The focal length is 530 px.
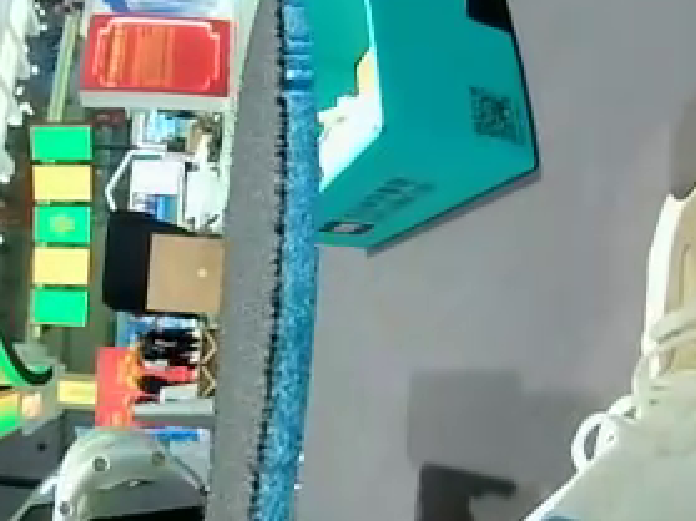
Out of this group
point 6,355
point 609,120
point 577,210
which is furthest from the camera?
point 6,355

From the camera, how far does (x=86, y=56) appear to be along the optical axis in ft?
21.39

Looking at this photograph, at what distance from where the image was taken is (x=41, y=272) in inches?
258.87

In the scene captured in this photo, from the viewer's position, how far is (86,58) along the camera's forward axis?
6.52m

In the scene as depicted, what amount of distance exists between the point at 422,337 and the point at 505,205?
0.18m

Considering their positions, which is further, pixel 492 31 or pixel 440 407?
pixel 440 407

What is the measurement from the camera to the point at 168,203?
7.16 metres

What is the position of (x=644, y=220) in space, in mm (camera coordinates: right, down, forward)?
(191, -32, 298)

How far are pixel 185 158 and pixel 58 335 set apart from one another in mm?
3251

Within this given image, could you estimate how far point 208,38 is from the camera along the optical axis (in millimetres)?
6828

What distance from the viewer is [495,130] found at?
1.285 feet

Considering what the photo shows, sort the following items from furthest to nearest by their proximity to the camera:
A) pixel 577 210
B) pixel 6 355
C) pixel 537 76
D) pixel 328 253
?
pixel 6 355, pixel 328 253, pixel 537 76, pixel 577 210

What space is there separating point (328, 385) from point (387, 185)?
467 millimetres

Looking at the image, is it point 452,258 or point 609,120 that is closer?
point 609,120

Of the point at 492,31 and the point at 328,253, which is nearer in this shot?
the point at 492,31

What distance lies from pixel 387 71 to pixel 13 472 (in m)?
8.30

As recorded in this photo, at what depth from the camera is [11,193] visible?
660.3cm

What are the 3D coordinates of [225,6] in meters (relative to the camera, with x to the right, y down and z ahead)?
(-1.472, -3.607, 6.693)

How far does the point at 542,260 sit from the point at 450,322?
0.477 ft

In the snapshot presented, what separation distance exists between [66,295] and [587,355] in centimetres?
757.2

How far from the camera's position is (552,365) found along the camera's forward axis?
37.0 centimetres

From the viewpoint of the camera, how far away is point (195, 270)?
480.0cm

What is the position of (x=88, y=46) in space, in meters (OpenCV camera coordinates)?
(-3.450, -3.222, 6.498)
